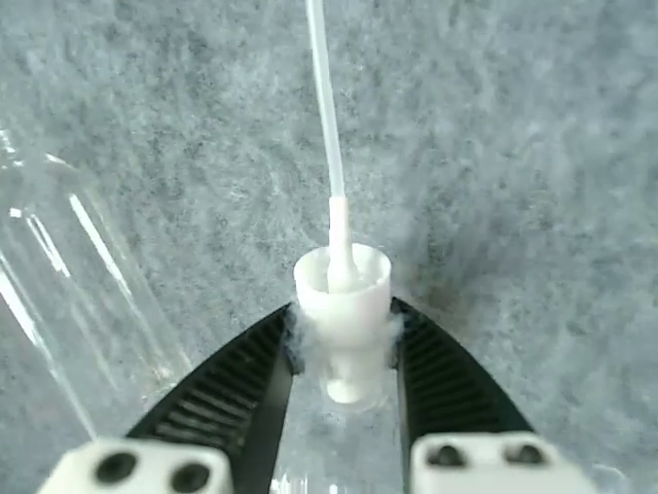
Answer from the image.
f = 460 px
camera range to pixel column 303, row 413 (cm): 17
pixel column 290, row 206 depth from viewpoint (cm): 14
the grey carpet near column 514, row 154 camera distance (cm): 12
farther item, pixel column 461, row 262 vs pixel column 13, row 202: pixel column 13, row 202
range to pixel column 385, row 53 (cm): 12
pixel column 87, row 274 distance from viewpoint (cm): 18
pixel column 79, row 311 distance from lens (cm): 18
